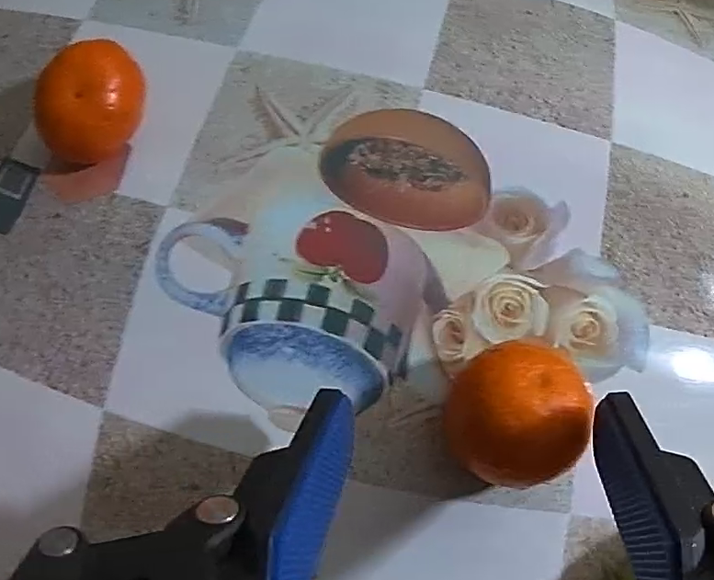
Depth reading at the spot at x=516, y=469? 121 mm.
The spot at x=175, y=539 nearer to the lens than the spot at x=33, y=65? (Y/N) Y.
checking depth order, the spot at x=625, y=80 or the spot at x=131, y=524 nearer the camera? The spot at x=131, y=524.
